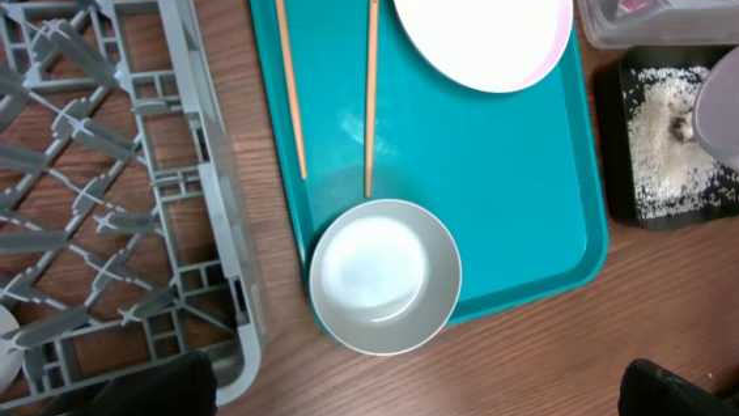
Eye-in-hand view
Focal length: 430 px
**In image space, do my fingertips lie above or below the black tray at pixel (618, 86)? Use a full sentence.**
The fingertips appear below the black tray at pixel (618, 86) in the camera image.

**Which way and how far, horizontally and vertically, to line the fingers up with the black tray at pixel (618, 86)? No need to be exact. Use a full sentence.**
To point right at the black tray at pixel (618, 86), I need to shift 20 centimeters right and 1 centimeter up.

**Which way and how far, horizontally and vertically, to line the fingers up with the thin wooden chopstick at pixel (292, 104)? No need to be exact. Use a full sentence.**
To point right at the thin wooden chopstick at pixel (292, 104), I need to shift 10 centimeters left and 1 centimeter up.

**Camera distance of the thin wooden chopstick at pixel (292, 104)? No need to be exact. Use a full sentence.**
Measured from the camera, the thin wooden chopstick at pixel (292, 104) is 34 centimeters away.

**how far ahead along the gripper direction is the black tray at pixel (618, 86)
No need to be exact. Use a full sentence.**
Along where the gripper points, the separation between its tips and the black tray at pixel (618, 86) is 37 centimeters.

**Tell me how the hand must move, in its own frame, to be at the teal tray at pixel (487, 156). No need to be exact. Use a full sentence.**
In gripper coordinates, the offset from the fingertips to the teal tray at pixel (487, 156) is 6 centimeters right, 5 centimeters down and 32 centimeters forward.

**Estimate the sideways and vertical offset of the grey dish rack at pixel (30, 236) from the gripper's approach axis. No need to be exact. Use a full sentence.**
To line the gripper up with the grey dish rack at pixel (30, 236) in its own frame, it should move 23 centimeters left and 4 centimeters down.

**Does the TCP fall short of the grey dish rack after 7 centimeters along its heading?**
Yes

